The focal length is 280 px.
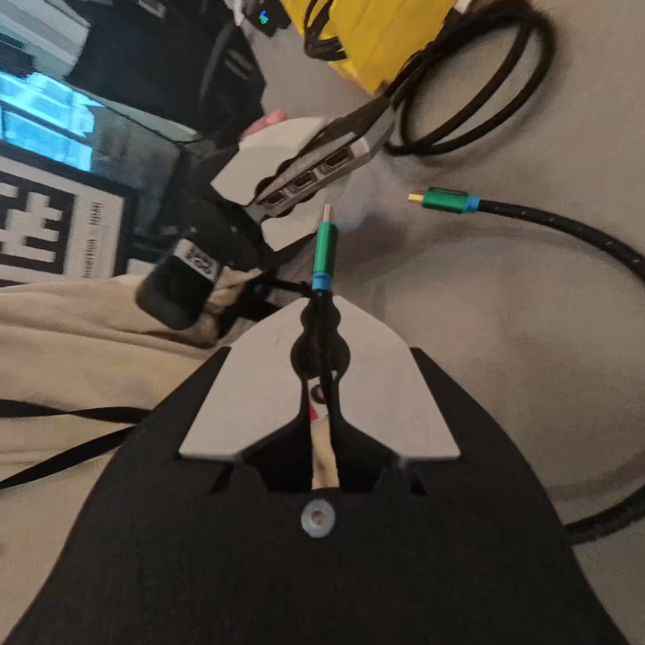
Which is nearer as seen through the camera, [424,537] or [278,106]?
[424,537]

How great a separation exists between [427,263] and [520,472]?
0.654ft

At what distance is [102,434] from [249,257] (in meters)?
0.22

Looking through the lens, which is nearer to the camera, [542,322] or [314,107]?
[542,322]

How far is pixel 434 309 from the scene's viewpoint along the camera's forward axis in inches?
8.85

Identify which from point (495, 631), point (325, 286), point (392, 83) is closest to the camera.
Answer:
point (495, 631)

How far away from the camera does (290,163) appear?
0.589 feet

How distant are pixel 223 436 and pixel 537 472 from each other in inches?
7.24

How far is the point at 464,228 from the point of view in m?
0.22

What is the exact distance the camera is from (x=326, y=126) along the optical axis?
6.89 inches

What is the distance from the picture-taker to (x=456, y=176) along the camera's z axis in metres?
0.23

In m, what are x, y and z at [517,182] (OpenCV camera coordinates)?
(0.134, -0.097, 0.195)

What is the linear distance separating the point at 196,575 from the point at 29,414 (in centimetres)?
31.2

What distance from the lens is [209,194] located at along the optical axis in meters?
0.21

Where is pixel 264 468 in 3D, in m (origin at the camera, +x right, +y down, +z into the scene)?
(-0.014, 0.035, 0.068)

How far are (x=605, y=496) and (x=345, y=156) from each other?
0.22m

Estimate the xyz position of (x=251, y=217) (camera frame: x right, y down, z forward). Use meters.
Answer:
(-0.059, -0.087, 0.235)

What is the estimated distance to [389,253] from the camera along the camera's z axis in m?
0.27

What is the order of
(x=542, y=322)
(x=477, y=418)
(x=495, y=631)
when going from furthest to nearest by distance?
(x=542, y=322), (x=477, y=418), (x=495, y=631)

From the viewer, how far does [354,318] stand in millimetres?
109

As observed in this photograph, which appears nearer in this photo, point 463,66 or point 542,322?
point 542,322

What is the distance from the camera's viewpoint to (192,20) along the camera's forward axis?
1.28 metres
